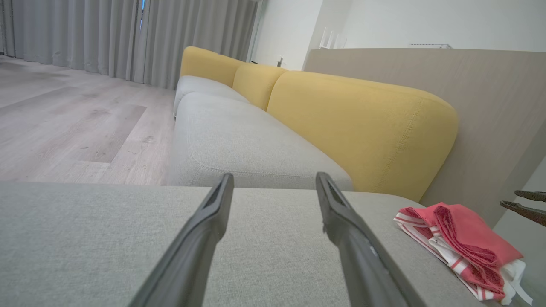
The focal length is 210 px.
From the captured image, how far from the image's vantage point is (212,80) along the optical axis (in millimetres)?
2414

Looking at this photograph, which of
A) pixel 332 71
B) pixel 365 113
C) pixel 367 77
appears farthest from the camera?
pixel 332 71

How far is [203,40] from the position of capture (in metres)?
3.047

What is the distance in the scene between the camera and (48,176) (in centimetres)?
75.2

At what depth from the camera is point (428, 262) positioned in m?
0.290

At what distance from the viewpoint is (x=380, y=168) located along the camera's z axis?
0.695 m

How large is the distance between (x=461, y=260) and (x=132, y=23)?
3740mm

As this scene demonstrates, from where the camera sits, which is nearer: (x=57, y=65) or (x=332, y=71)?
(x=332, y=71)

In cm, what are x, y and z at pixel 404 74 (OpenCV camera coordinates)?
(62.3, -41.3, 96.4)

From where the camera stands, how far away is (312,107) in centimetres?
106.5

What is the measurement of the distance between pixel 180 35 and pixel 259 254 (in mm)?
3539

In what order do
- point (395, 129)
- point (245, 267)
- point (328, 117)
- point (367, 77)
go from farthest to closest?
point (367, 77) → point (328, 117) → point (395, 129) → point (245, 267)

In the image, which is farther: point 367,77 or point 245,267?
point 367,77

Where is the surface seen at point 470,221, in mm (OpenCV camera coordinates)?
(315, 95, 317)

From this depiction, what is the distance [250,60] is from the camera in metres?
3.170

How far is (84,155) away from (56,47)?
9.109 ft

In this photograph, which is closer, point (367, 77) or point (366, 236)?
point (366, 236)

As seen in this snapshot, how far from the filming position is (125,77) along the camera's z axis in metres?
2.885

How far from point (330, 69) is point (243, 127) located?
102.1cm

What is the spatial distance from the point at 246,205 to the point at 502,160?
0.865 m

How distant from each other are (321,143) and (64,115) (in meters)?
1.596

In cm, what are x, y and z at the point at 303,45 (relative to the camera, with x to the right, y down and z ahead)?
(27.1, -101.0, 179.9)

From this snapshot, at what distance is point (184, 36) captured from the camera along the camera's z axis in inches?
115.47
